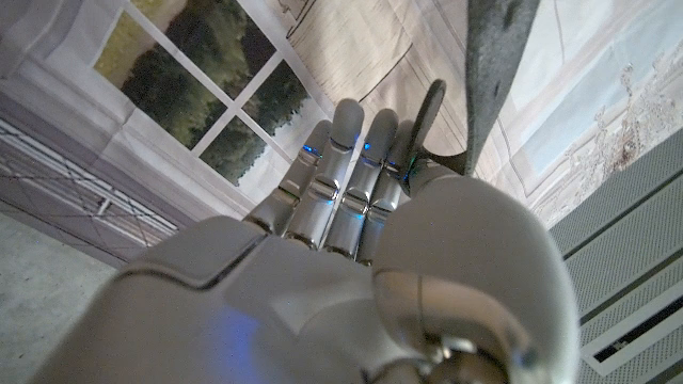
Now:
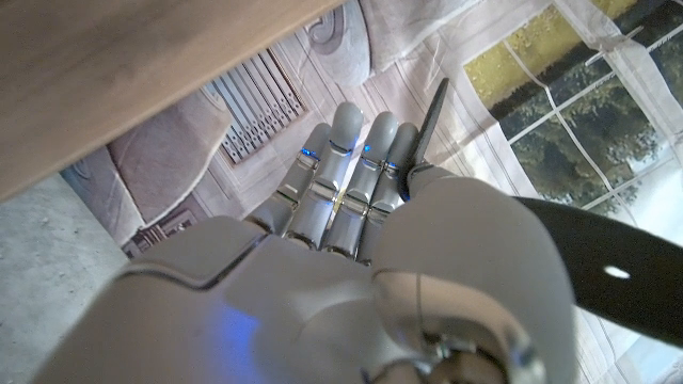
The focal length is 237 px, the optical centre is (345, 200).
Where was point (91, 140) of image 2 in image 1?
out of view
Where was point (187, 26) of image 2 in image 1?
out of view
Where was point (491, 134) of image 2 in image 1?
out of view
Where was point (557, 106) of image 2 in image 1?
out of view
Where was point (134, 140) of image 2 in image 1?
out of view
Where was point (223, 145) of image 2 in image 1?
out of view
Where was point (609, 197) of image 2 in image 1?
out of view
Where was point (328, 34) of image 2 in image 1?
out of view
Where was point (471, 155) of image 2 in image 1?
out of view
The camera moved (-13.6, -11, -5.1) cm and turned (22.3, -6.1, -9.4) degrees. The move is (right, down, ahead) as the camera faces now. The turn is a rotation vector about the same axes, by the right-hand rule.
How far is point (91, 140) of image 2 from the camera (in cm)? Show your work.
Same point in image 1: out of view, so can't triangulate
Depth by eye ≈ 30.6 cm
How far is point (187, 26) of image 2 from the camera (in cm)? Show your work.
Same point in image 1: out of view, so can't triangulate
Depth by eye ≈ 23.8 cm
